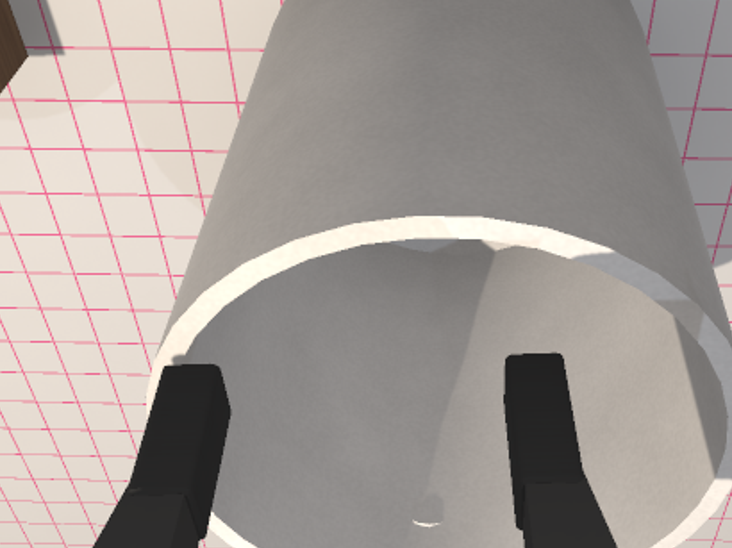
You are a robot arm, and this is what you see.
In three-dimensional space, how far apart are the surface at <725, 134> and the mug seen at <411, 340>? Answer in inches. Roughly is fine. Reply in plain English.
roughly 3 inches
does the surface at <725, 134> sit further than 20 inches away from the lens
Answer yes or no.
No
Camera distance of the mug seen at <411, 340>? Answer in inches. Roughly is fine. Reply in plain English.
That's 8 inches.
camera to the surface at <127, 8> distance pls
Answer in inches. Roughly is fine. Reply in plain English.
Looks like 8 inches.
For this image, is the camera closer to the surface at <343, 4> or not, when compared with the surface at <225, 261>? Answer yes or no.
No
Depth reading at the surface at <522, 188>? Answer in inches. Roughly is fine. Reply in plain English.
Its depth is about 4 inches.
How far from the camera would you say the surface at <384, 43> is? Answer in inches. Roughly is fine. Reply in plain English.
The camera is 5 inches from the surface at <384, 43>.
